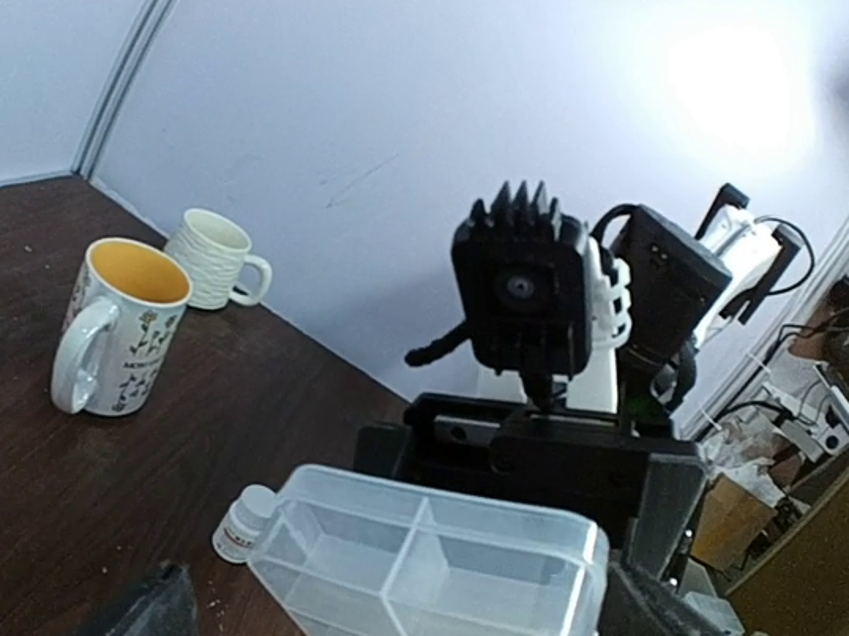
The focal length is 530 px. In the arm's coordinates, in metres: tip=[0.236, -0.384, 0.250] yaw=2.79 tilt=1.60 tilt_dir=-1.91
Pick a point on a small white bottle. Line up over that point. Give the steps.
Small white bottle: at (250, 513)
Where the gripper would land: (398, 600)
Error right in the picture ≈ -0.003 m
Error up in the picture ≈ 0.188 m
Picture right, in the arm's axes = (cos(yaw), sin(yaw)) = (cos(2.79), sin(2.79)) = (-0.939, 0.344)
Picture up, in the arm's axes = (-sin(yaw), cos(yaw)) = (-0.344, -0.939)
Move = error right × picture right + error up × picture up = -0.003 × (-0.939, 0.344) + 0.188 × (-0.344, -0.939) = (-0.062, -0.178) m
Goal = tip + move = (0.236, -0.384) + (-0.062, -0.178) = (0.174, -0.562) m
Distance to move = √((-0.062)² + (-0.178)²) = 0.188 m
Lined up before the move (within 0.02 m)? 0.188 ≥ 0.02, so no
